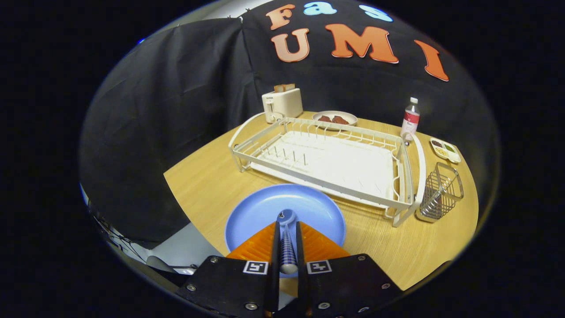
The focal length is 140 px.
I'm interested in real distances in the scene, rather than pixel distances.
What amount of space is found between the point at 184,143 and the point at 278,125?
2.502 feet

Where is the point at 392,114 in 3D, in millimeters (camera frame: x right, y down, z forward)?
(540, -294, 544)

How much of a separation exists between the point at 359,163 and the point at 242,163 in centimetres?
33.0

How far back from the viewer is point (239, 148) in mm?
350

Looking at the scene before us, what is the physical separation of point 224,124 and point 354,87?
2.995 feet

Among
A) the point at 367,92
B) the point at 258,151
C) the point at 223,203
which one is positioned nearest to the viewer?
the point at 223,203

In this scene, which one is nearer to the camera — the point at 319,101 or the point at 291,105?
the point at 291,105

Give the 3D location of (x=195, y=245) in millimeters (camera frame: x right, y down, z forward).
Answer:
(-750, 765, 831)

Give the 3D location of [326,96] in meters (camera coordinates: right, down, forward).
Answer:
(0.239, -0.458, 0.737)

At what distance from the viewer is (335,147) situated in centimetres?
42.2

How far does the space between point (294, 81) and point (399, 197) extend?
3.038 feet

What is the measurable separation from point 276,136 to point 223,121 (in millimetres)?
664

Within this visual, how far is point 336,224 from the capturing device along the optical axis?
0.21m

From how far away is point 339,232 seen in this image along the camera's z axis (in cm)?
19.8

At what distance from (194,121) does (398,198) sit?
3.670ft

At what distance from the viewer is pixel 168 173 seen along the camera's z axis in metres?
0.47

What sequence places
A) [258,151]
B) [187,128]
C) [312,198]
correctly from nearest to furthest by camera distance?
1. [312,198]
2. [258,151]
3. [187,128]

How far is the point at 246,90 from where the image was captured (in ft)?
3.10

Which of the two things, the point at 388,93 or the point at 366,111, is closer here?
the point at 388,93

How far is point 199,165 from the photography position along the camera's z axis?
47.0cm

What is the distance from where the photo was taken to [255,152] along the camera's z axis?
0.45 m

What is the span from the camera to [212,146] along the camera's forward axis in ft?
1.86

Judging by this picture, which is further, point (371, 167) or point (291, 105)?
point (291, 105)
